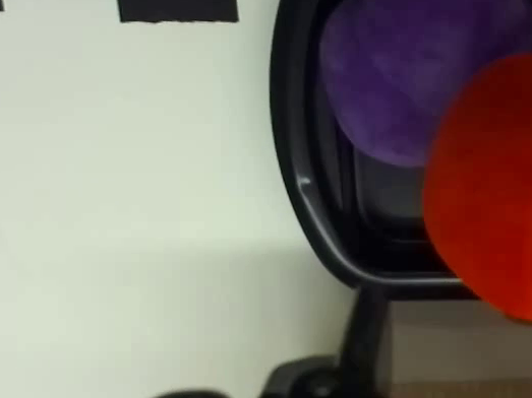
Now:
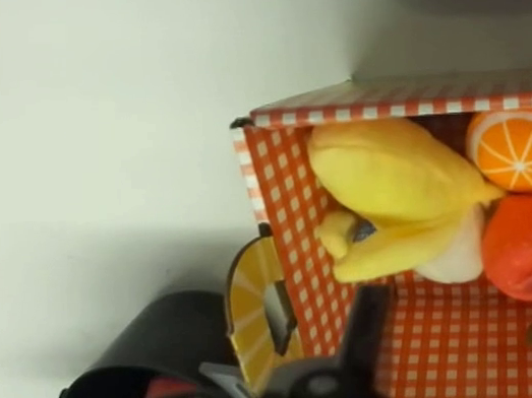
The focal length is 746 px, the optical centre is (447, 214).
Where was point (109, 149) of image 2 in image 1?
out of view
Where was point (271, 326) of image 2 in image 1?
out of view
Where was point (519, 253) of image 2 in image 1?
out of view
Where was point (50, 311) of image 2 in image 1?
out of view
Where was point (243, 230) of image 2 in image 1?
out of view
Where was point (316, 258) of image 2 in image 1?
out of view
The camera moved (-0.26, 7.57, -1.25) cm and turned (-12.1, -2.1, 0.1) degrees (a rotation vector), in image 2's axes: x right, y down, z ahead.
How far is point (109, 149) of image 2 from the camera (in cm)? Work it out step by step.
In image 1: out of view, so can't triangulate
Depth by eye: about 41.9 cm
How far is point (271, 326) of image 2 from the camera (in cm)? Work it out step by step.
In image 1: out of view, so can't triangulate
Depth by eye: about 31.5 cm
